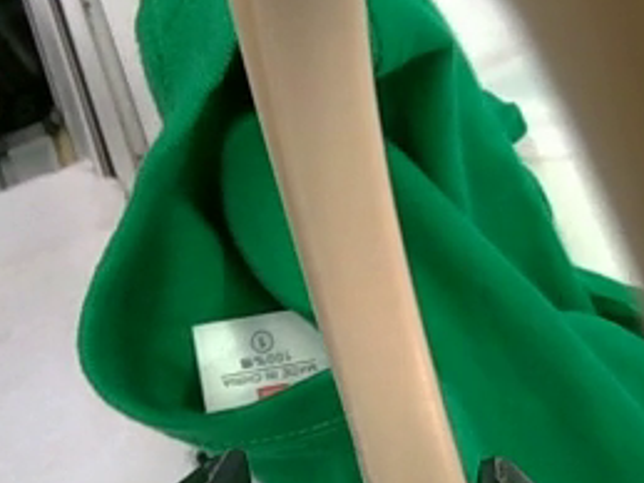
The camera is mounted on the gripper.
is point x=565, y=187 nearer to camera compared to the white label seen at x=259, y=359 no
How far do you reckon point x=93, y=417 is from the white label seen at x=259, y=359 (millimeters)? roughly 261 mm
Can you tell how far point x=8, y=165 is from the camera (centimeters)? roughly 48.3 cm
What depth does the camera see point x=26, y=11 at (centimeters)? roughly 51.4 cm
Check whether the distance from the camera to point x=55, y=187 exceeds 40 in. no
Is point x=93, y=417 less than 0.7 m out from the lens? yes
